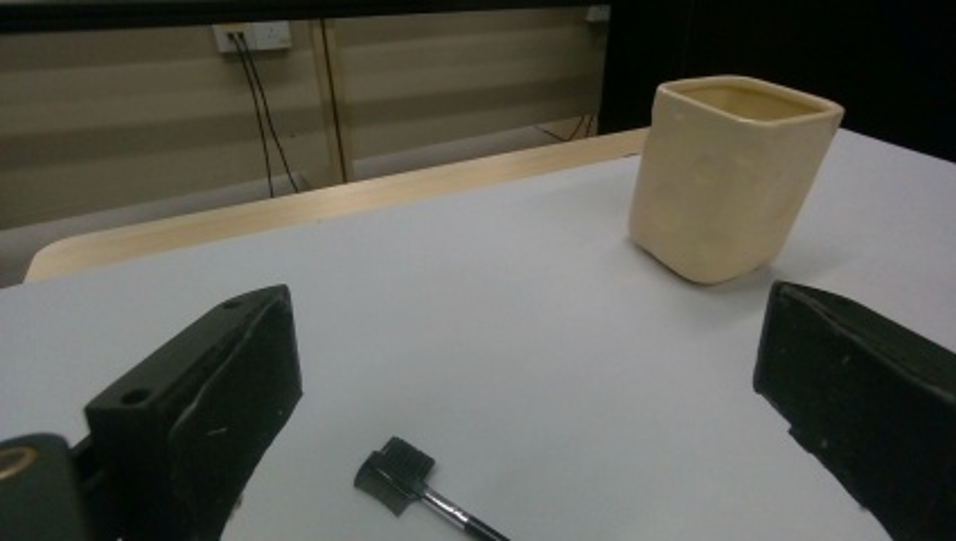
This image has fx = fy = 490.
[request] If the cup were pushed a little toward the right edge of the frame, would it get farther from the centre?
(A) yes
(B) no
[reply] (A)
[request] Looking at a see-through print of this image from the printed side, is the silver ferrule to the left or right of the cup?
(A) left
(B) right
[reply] (A)
